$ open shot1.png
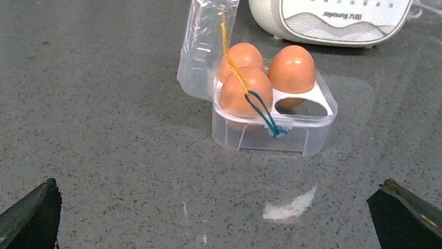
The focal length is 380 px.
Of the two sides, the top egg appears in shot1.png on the right.
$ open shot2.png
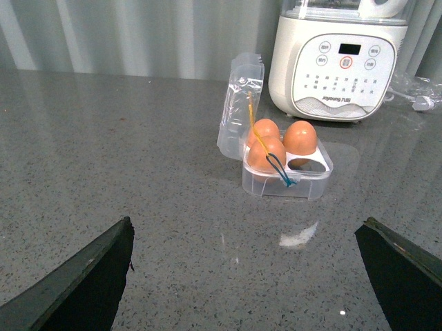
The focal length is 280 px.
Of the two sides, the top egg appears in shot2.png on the right.
